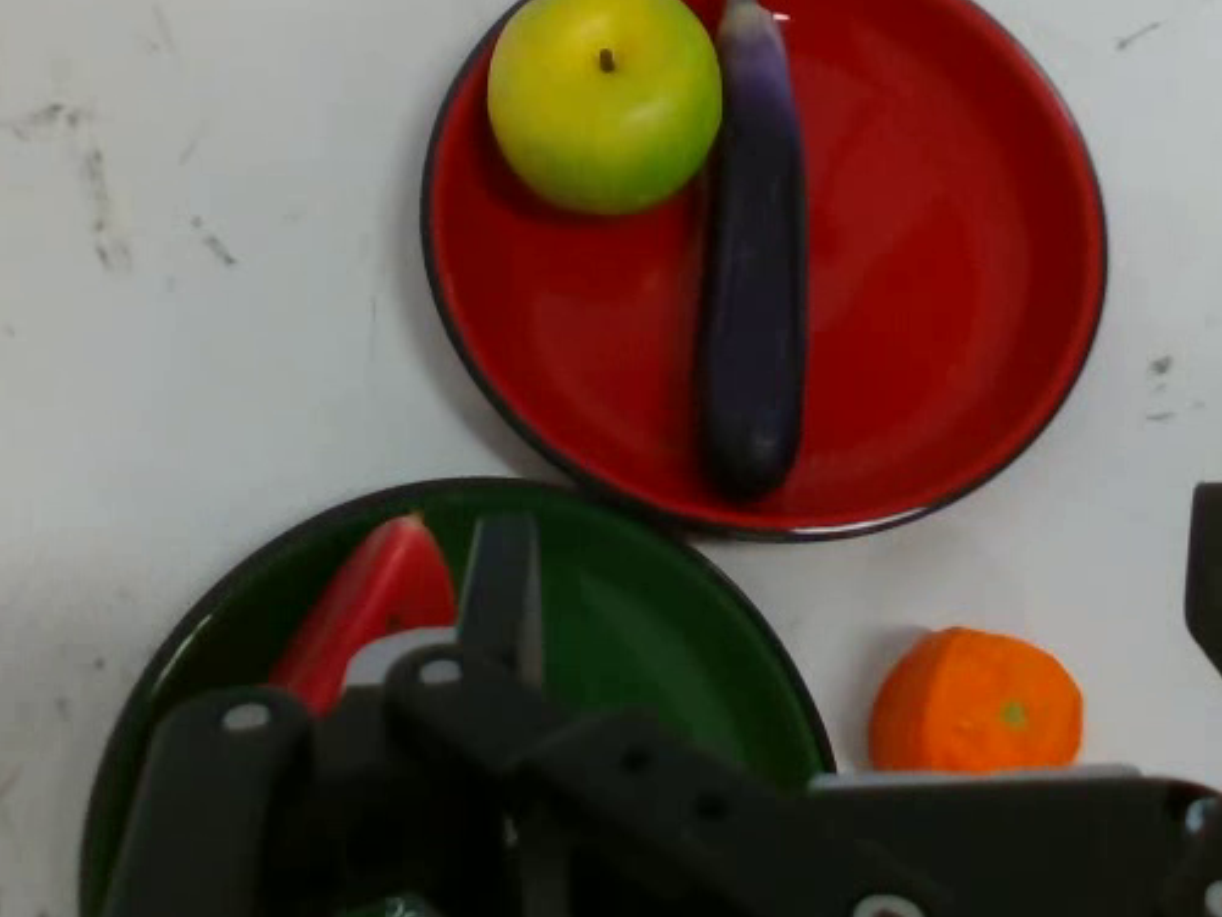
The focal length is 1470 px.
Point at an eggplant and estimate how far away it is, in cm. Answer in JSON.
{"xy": [752, 345], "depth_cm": 48.1}
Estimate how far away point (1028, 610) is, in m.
0.495
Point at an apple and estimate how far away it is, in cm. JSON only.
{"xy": [606, 84], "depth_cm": 49.4}
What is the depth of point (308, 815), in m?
0.127
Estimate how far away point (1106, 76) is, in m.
0.584
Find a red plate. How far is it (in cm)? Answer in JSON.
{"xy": [957, 242], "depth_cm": 54.4}
